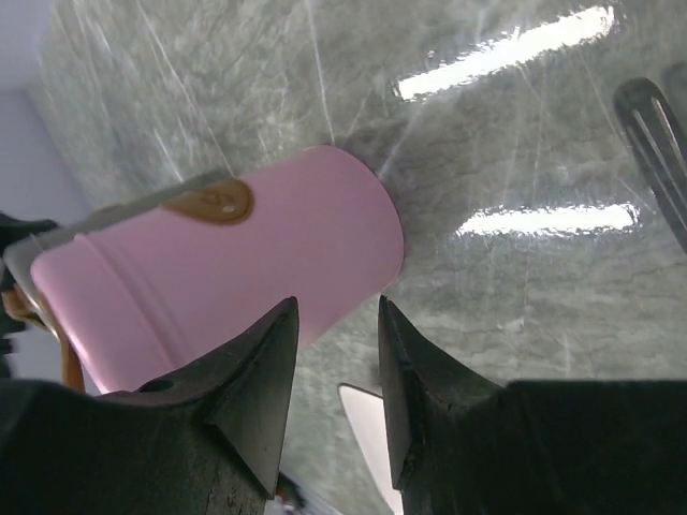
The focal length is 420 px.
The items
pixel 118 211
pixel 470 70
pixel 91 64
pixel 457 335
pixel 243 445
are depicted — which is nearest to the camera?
pixel 243 445

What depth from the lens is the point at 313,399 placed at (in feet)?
1.501

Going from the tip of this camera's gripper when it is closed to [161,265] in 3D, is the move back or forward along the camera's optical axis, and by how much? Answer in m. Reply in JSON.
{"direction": "forward", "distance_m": 0.019}

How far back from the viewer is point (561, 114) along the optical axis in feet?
0.525

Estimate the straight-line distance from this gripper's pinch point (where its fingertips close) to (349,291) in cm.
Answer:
7.3

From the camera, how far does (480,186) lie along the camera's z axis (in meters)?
0.198

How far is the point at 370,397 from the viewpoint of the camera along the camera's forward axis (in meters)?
0.304

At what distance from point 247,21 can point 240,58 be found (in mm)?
26

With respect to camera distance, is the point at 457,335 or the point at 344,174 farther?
the point at 457,335

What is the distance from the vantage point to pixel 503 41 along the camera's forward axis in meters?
0.162

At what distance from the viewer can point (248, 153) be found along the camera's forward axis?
0.325 meters

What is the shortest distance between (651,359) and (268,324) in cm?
16.6

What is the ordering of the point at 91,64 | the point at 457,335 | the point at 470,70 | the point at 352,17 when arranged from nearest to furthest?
the point at 470,70
the point at 352,17
the point at 457,335
the point at 91,64

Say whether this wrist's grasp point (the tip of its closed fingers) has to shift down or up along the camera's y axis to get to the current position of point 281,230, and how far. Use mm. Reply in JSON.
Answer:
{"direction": "up", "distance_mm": 30}

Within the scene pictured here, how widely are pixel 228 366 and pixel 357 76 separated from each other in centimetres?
17.8

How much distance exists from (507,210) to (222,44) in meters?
0.220

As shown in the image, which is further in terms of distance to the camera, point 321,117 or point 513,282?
point 321,117

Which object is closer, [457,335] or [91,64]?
[457,335]

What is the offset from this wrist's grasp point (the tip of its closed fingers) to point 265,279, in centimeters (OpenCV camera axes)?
(-3.3, -0.8, 3.7)

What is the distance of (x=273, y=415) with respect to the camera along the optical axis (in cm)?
10.9

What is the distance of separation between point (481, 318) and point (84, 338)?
18.9 cm

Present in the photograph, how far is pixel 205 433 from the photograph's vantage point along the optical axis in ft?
0.203

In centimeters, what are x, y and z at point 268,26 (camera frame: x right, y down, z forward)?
(-4.9, -13.5, 24.6)

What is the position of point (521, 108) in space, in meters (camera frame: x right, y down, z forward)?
(0.068, -0.059, 0.169)

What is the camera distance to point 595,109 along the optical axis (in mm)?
152

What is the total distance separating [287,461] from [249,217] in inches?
22.36

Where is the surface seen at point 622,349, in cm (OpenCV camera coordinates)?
(12.1, 4.2, 18.6)
